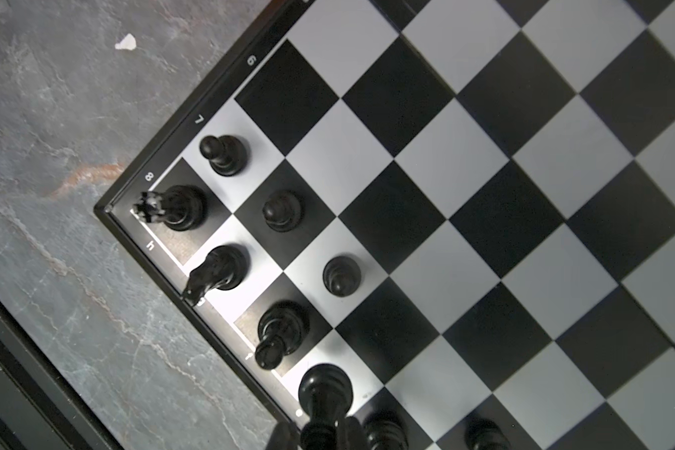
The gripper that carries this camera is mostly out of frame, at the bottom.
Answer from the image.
To reach the half-set board located at column 572, row 206, the hand has to go right.
Projected onto the approach axis, the distance from the fingertips to the half-set board located at column 572, row 206 comes to 6.0cm.
